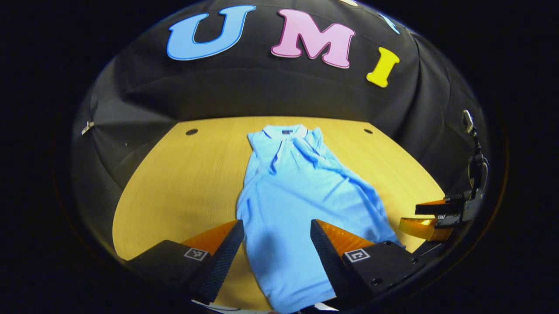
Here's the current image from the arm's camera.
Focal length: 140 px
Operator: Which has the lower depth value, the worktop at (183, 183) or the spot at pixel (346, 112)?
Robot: The worktop at (183, 183) is nearer.
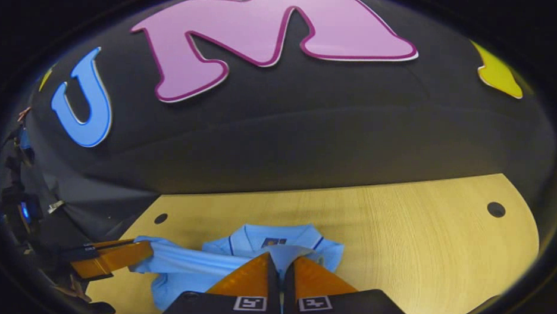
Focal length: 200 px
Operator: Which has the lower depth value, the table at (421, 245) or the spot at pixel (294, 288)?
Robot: The spot at pixel (294, 288) is nearer.
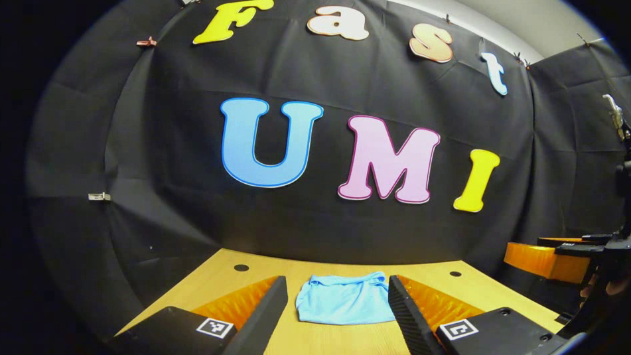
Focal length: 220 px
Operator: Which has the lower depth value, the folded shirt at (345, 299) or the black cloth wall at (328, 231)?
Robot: The folded shirt is nearer.
